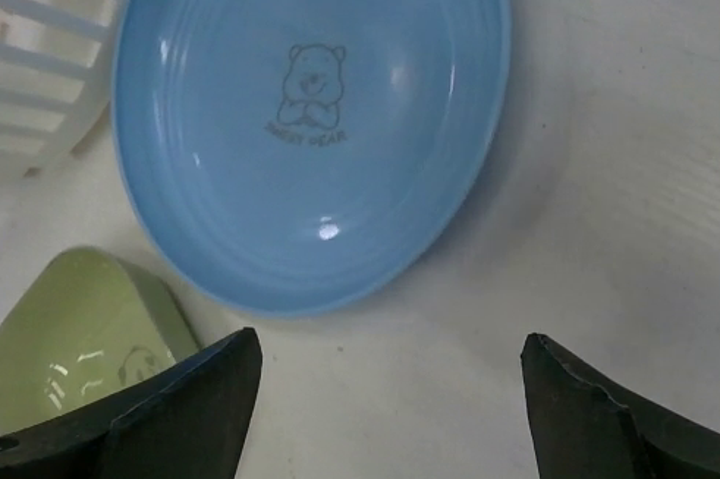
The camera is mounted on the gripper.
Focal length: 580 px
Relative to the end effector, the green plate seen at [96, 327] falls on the left.
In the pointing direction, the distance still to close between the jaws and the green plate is 3.9 in.
